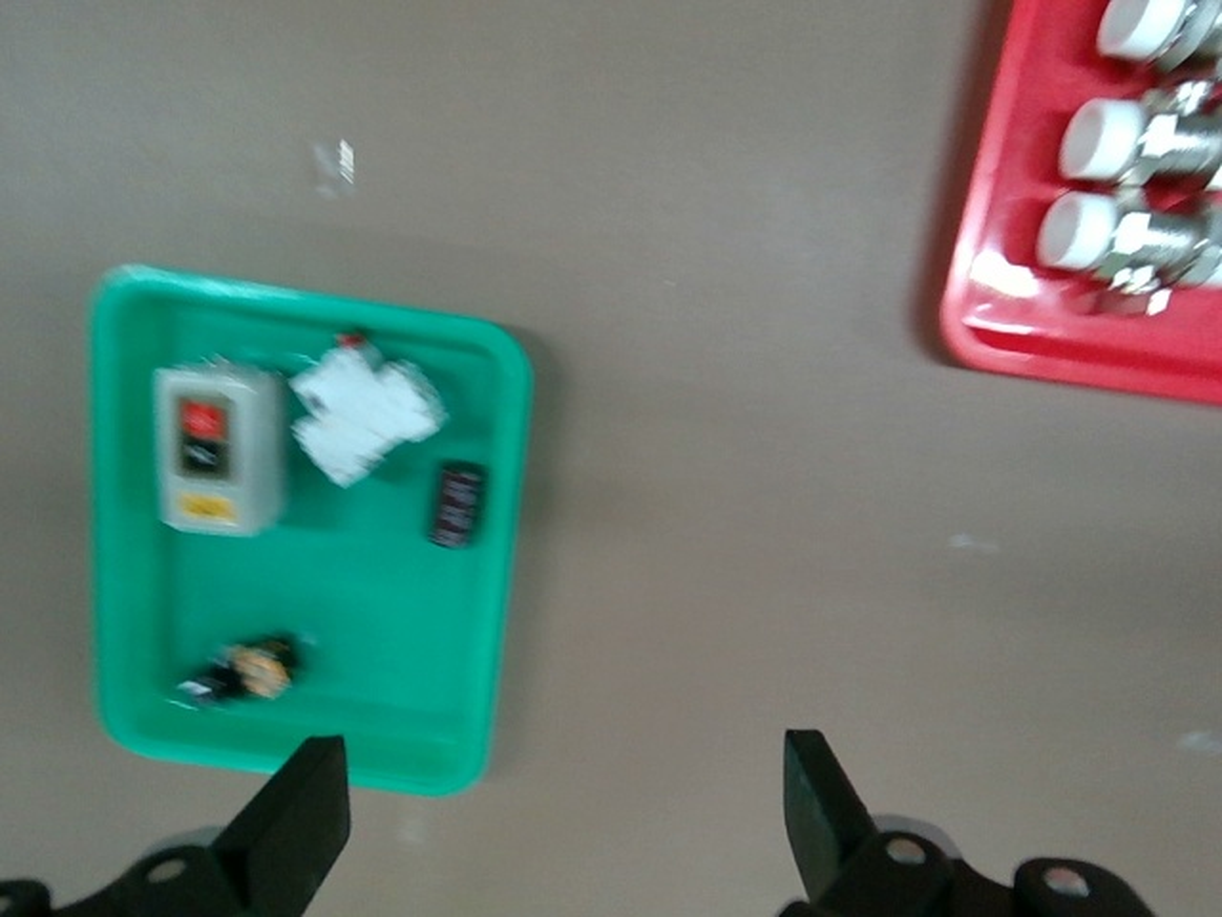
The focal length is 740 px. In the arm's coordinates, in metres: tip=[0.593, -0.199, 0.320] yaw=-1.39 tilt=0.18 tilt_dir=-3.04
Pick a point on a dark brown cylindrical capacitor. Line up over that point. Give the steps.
Dark brown cylindrical capacitor: at (461, 486)
Spot straight below the gripper: (607, 428)
Offset right in the image: about -0.090 m
Offset up in the image: about -0.028 m
Image right, in the arm's axes = (cos(yaw), sin(yaw)) = (cos(-1.39), sin(-1.39)) = (0.180, -0.984)
Image up, in the arm's axes = (-sin(yaw), cos(yaw)) = (0.984, 0.180)
Move = offset right * image right + offset up * image up = -0.090 * (0.180, -0.984) + (-0.028) * (0.984, 0.180) = (-0.044, 0.084) m
Target = tip + move = (0.593, -0.199) + (-0.044, 0.084) = (0.549, -0.115) m
Length of the move = sqrt((-0.044)^2 + 0.084^2) = 0.095 m
Already lined up (within 0.02 m)? 0.095 >= 0.02, so no
